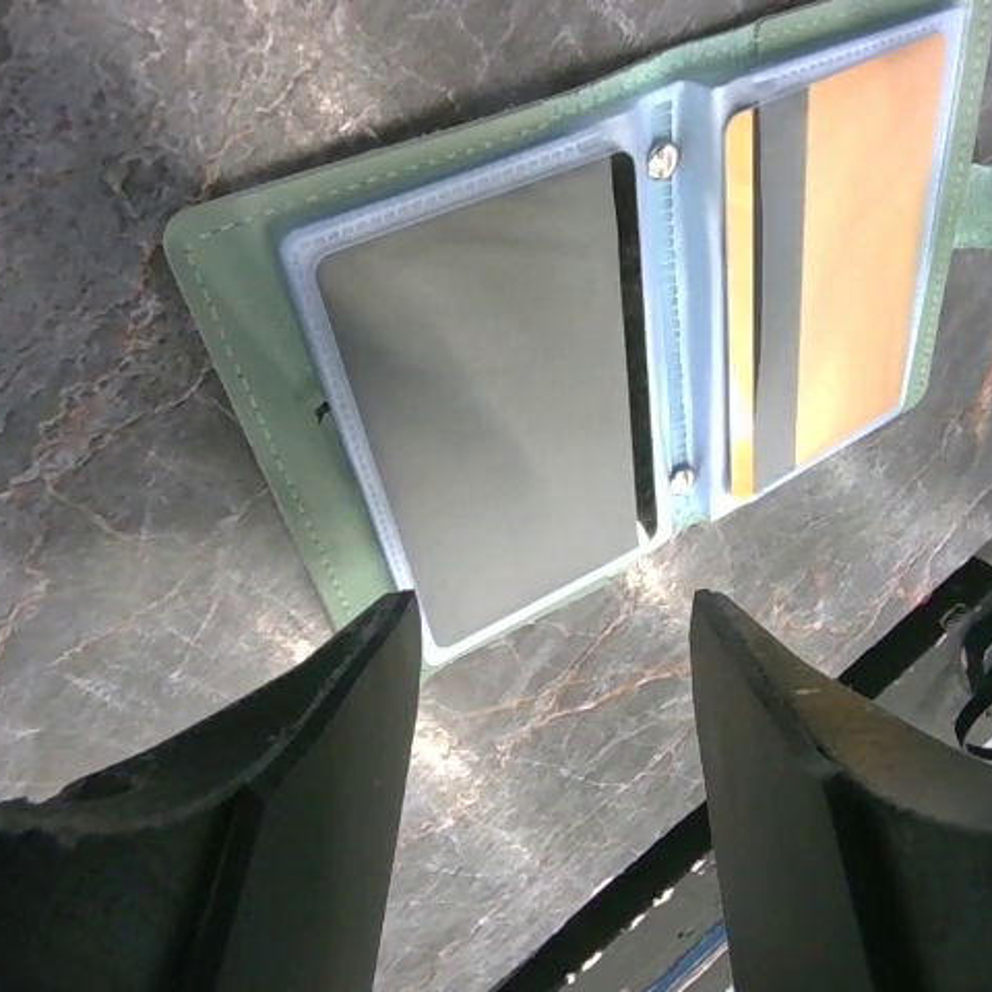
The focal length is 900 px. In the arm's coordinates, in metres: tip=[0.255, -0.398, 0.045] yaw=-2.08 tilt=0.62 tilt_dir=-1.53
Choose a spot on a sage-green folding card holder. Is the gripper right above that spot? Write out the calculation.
Sage-green folding card holder: at (457, 290)
Where the gripper would land: (482, 532)
Error right in the picture ≈ -0.004 m
Error up in the picture ≈ 0.049 m
Picture right, in the arm's axes = (cos(yaw), sin(yaw)) = (cos(-2.08), sin(-2.08)) = (-0.487, -0.873)
Picture up, in the arm's axes = (-sin(yaw), cos(yaw)) = (0.873, -0.487)
Move = error right · picture right + error up · picture up = -0.004 · (-0.487, -0.873) + 0.049 · (0.873, -0.487) = (0.045, -0.020) m
New position = tip + move = (0.255, -0.398) + (0.045, -0.020) = (0.300, -0.418) m
Distance to move = √(0.045² + (-0.020)²) = 0.049 m
Lined up (within 0.02 m)? 0.049 ≥ 0.02, so no
